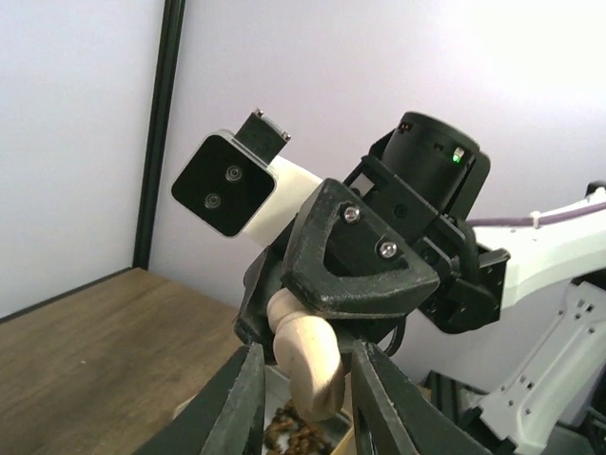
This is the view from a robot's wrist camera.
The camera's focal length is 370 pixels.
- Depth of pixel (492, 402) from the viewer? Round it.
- 43 centimetres
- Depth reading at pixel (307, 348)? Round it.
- 10 centimetres
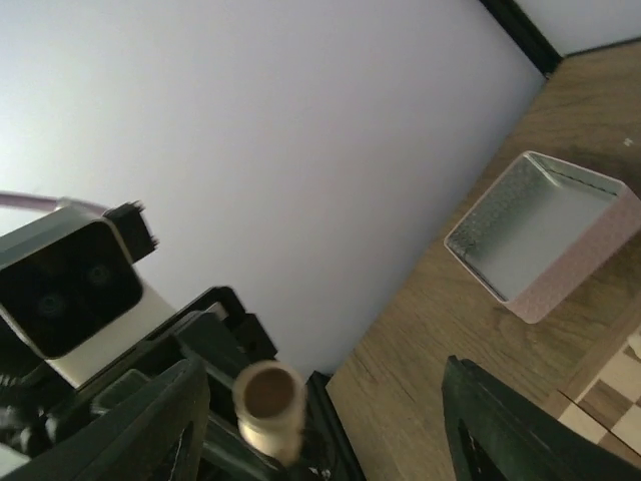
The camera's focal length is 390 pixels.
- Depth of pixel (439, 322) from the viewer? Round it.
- 56 centimetres
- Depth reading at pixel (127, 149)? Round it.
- 59 centimetres
